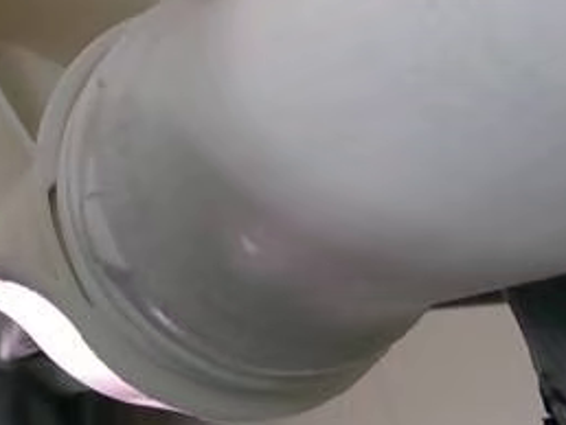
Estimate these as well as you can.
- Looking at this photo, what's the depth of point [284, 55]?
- I'd say 0.064 metres.
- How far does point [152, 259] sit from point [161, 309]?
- Straight line: 0.007 metres.
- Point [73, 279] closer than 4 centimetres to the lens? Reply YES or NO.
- NO
